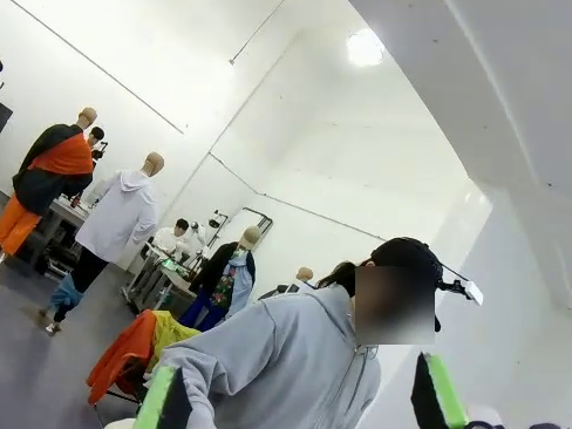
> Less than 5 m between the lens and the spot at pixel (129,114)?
No.
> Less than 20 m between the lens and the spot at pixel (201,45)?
Yes.
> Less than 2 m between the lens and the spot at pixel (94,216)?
No.
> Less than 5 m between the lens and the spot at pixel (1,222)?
Yes.
